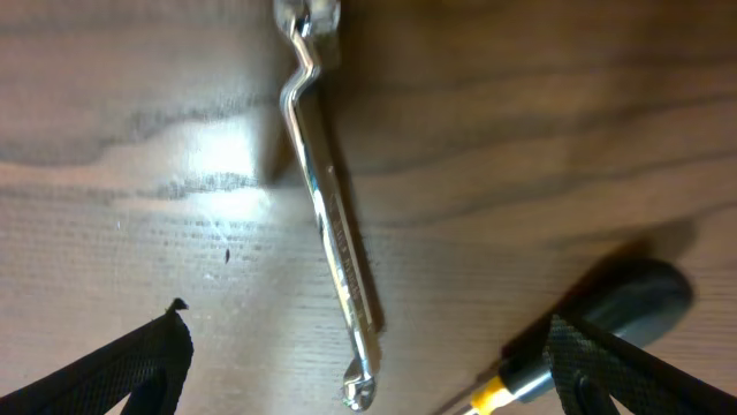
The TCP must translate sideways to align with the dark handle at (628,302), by 0.087 metres right.
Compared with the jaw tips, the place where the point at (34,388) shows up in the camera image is lower.
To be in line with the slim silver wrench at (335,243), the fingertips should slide 0.010 metres left.
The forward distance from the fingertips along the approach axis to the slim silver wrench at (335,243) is 0.033 metres.
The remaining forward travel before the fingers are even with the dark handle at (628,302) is 0.027 metres.
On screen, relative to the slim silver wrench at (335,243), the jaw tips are lower.
